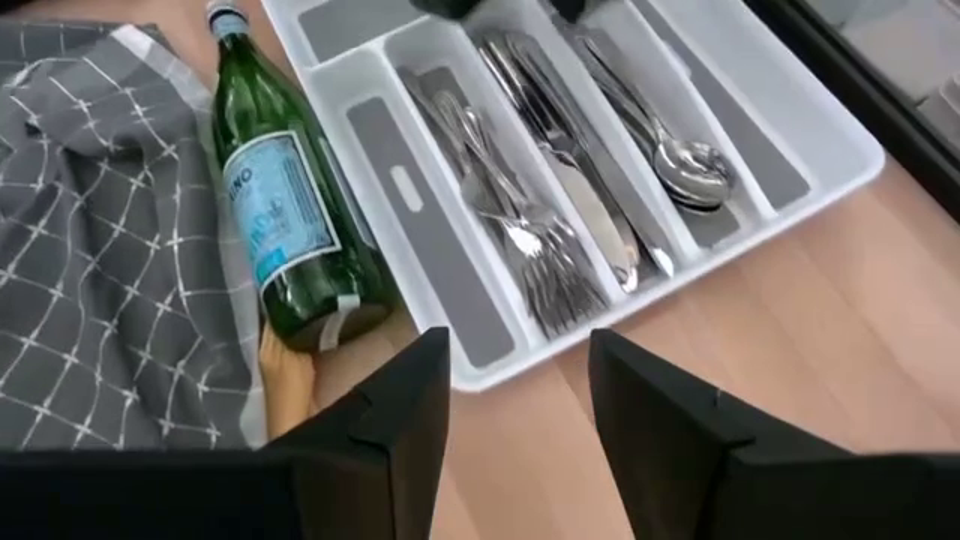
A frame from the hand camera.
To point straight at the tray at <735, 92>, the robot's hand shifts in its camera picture up.
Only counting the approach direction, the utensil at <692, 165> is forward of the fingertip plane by 0.232 m.
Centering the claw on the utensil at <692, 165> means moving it 0.130 m to the right and 0.007 m up.
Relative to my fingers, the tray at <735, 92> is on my right.
